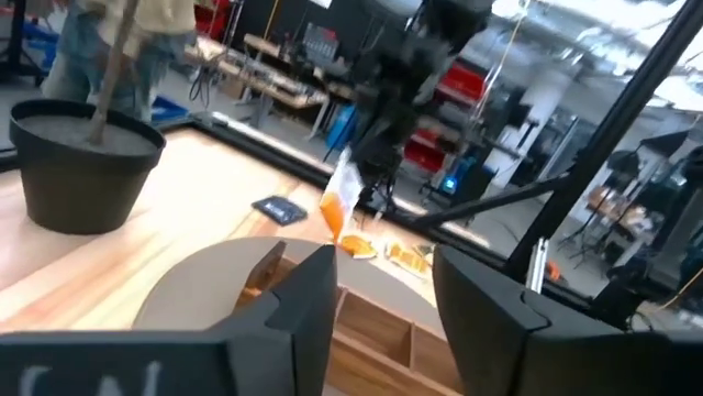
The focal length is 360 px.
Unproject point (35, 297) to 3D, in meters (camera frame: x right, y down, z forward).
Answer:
(-0.241, 0.073, 0.266)

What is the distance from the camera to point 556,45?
4.129m

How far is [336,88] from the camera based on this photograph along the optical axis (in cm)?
42.3

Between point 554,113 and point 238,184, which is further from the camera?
point 554,113

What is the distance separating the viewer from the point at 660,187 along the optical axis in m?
3.957

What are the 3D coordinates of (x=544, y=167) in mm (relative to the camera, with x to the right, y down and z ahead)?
(2156, -378, 4016)

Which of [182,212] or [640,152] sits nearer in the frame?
[182,212]

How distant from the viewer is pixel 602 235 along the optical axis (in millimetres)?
4294

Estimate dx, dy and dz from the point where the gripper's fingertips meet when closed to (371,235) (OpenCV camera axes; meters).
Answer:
(0.021, 0.043, 0.523)

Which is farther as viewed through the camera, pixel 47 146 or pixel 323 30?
pixel 323 30

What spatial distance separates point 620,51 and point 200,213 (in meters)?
5.110

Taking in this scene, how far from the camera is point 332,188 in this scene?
1.143 feet

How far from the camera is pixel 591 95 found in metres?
4.097

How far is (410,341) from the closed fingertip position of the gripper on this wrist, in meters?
0.254

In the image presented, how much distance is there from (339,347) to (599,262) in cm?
483.9

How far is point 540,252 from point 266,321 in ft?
2.419

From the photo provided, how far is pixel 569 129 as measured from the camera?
13.516ft

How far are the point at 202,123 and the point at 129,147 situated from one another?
15.20 inches

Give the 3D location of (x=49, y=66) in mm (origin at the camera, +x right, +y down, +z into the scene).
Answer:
(-2174, -960, 2514)

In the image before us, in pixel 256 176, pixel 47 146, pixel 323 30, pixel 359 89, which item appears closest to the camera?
pixel 47 146

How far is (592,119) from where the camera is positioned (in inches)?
161.61

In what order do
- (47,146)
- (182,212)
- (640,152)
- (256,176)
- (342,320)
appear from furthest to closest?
1. (640,152)
2. (256,176)
3. (182,212)
4. (342,320)
5. (47,146)

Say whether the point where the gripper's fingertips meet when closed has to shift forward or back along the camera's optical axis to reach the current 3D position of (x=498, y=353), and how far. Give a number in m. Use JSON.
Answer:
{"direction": "back", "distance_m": 0.042}

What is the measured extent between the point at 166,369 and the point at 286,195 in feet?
1.977

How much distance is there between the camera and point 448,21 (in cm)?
35.8

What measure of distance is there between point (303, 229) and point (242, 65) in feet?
5.859

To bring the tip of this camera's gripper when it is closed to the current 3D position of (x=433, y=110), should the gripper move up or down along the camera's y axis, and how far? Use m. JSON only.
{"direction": "up", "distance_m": 0.116}
